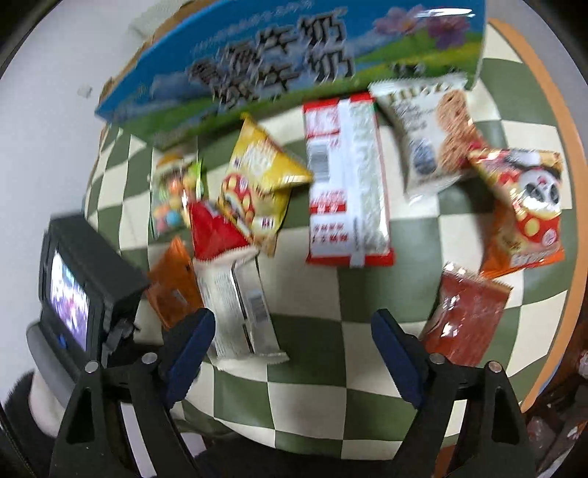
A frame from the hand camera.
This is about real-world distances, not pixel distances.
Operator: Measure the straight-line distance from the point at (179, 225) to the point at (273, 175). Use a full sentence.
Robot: The segment joining the point at (179, 225) and the point at (273, 175) has a length of 12.5 centimeters.
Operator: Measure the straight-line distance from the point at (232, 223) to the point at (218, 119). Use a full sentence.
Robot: The segment joining the point at (232, 223) and the point at (218, 119) has a length of 12.3 centimeters.
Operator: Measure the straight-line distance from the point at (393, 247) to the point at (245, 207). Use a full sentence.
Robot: The segment joining the point at (393, 247) and the point at (245, 207) has a length of 13.1 centimeters.
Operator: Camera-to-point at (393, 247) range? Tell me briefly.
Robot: The point at (393, 247) is at a depth of 16.3 centimeters.
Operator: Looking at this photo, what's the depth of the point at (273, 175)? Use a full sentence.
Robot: By my estimate, the point at (273, 175) is 18.6 centimeters from the camera.
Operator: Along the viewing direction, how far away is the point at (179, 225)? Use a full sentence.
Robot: From the lens, the point at (179, 225) is about 23.3 centimeters away.
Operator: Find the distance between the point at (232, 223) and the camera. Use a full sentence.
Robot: The photo places the point at (232, 223) at a depth of 20.9 centimeters.
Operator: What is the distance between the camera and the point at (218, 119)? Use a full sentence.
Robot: The point at (218, 119) appears at a camera distance of 21.5 centimeters.
